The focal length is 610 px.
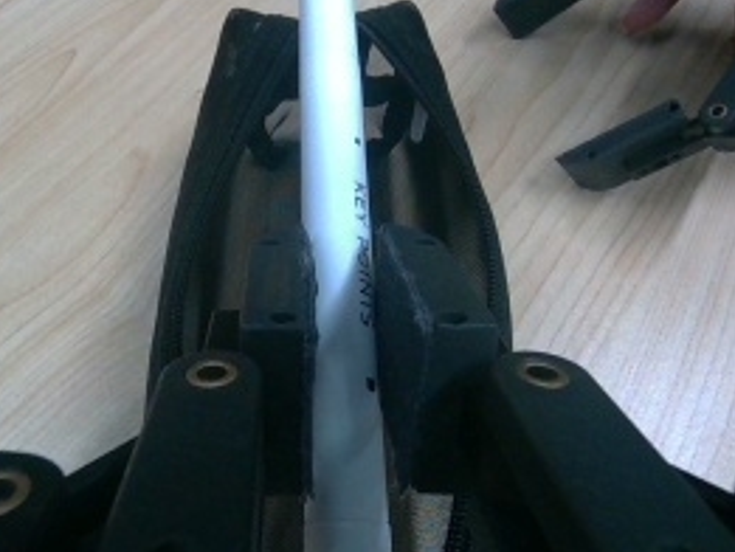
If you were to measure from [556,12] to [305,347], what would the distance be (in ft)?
0.77

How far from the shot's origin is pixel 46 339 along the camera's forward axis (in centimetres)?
18.4

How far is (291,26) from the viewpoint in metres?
0.17

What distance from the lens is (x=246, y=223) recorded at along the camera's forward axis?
0.692 ft

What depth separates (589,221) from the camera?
0.23m

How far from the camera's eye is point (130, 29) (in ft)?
0.82

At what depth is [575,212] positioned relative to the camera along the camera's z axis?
0.23 meters

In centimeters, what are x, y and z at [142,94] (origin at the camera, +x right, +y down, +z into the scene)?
(-9.1, -7.4, 23.5)

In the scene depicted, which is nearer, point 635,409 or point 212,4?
point 635,409

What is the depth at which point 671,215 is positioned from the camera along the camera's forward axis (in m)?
0.24

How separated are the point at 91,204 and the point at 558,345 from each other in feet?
0.55

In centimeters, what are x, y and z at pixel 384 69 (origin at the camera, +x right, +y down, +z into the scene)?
(0.5, -6.8, 20.0)

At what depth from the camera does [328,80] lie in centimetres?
13.3

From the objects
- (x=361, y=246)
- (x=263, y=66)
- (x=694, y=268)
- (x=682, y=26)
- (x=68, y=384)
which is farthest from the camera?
(x=682, y=26)

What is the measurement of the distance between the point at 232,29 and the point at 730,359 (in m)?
0.19

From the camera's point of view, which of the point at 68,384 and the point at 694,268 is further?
the point at 694,268

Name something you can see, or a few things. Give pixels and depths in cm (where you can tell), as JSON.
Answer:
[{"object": "white pen", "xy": [336, 187], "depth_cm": 11.7}, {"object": "black zip pouch", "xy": [454, 223]}]

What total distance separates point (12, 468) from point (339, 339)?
0.05m
